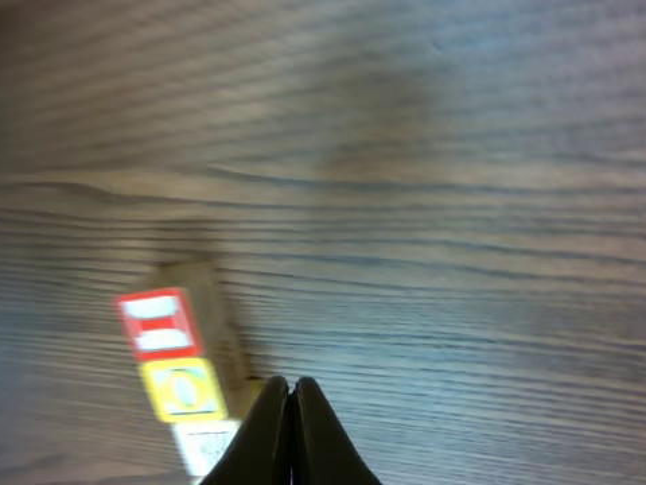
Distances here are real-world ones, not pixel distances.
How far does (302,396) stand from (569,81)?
0.135 m

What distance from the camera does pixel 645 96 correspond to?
147 millimetres

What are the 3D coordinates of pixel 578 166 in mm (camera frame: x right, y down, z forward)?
(87, -26, 156)

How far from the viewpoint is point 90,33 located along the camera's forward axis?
0.165 meters

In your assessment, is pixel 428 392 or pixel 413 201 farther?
pixel 428 392

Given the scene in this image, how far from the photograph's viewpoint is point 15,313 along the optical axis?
0.214 metres

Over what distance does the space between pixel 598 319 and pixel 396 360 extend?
0.077 meters

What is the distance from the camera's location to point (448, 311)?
17.9 centimetres

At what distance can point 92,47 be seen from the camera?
0.167 meters

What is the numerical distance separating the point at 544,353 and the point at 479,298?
3.4cm

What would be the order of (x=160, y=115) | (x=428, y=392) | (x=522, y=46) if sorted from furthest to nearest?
(x=428, y=392) > (x=160, y=115) > (x=522, y=46)

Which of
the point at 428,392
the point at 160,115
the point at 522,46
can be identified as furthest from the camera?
the point at 428,392

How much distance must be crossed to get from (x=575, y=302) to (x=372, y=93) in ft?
0.356

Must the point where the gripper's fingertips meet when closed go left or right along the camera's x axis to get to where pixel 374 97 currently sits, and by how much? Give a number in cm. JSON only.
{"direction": "right", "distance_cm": 2.6}

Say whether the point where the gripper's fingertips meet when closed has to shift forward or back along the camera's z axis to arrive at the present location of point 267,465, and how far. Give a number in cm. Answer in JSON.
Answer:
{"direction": "back", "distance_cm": 3.6}

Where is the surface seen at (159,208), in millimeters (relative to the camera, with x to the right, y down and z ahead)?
(-71, -15, 184)

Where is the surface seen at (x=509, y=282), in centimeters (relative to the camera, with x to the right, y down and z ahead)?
(7.0, 1.5, 17.2)

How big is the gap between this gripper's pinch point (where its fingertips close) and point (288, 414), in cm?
1.5

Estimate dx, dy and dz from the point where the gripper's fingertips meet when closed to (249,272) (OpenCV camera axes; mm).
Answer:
(-24, -21, 92)

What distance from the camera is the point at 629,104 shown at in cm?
14.8

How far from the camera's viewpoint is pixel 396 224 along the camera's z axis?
171 mm

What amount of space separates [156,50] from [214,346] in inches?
4.72

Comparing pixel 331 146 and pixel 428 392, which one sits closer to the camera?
pixel 331 146

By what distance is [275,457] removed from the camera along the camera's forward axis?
0.061 m

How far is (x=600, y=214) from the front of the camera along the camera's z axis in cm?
16.0

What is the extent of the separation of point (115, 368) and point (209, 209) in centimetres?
10.3
